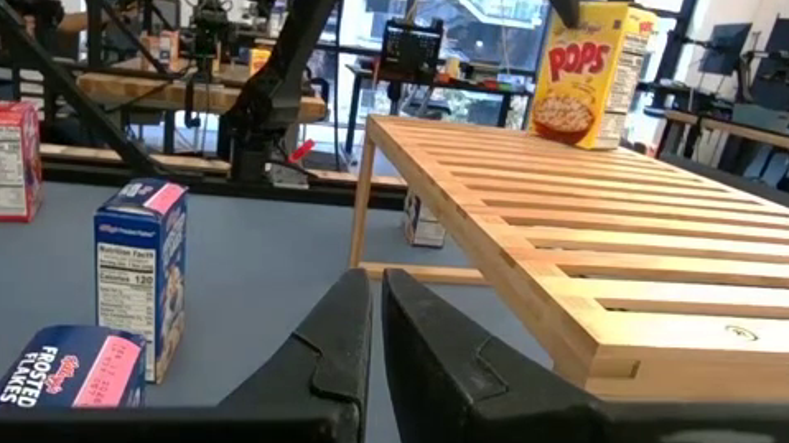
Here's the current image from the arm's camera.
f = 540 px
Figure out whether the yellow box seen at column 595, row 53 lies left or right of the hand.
Right
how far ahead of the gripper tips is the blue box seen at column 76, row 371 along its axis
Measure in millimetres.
52 mm
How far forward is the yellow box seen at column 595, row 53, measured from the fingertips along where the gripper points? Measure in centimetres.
37.1 cm
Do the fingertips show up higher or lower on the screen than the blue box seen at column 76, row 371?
Higher
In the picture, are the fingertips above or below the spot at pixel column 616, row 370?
Above
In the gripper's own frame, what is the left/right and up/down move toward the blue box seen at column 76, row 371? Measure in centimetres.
9.5 cm left, 5.8 cm down
